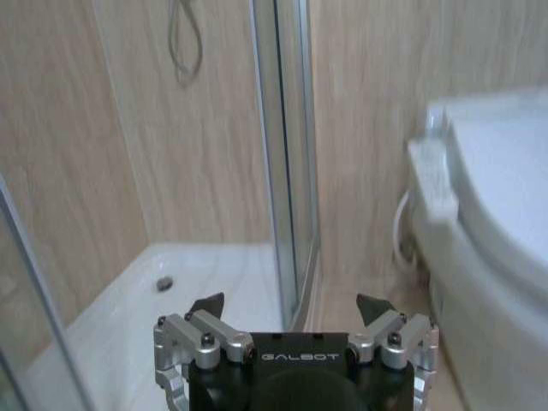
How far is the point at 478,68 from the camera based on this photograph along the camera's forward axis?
812mm

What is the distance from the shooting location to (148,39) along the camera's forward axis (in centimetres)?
109.0

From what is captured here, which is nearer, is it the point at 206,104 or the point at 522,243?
the point at 522,243

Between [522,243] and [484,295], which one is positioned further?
[484,295]

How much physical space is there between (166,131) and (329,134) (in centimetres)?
68.0

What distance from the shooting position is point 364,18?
84.4 cm

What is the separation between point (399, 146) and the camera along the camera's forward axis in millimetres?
925

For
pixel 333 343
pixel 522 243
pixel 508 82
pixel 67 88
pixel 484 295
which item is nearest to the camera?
pixel 333 343

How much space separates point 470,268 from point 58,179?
120.0cm

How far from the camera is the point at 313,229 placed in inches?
40.58

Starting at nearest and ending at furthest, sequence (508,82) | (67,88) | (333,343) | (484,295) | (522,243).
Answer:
(333,343) < (522,243) < (484,295) < (508,82) < (67,88)

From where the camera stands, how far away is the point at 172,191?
4.070 ft

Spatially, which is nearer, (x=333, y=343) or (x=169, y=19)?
(x=333, y=343)

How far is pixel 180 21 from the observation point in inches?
41.33

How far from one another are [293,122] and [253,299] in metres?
0.51

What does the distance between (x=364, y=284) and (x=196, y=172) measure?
0.77 meters

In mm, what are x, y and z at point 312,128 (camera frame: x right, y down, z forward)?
(126, -215, 959)

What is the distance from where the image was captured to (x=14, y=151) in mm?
815

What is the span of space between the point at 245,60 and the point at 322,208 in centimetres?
50.7

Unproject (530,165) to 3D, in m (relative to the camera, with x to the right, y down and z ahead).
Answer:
(0.506, -0.068, 0.551)

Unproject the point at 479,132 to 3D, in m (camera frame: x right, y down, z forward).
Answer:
(0.461, -0.134, 0.626)

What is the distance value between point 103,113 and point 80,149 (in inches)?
6.01

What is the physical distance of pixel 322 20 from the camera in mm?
871
